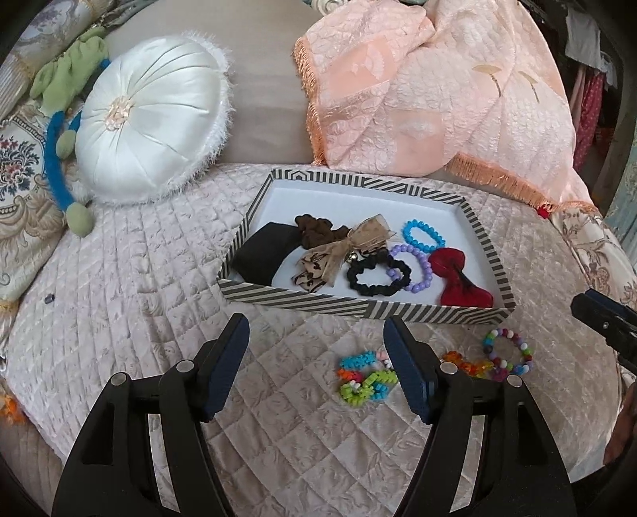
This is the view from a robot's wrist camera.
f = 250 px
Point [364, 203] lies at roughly 37.6 centimetres from the camera.
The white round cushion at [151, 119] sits 29.8 centimetres from the camera.
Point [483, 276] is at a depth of 28.1 centimetres.
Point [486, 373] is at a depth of 18.8 centimetres.
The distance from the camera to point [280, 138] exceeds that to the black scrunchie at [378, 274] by 20.3 centimetres.
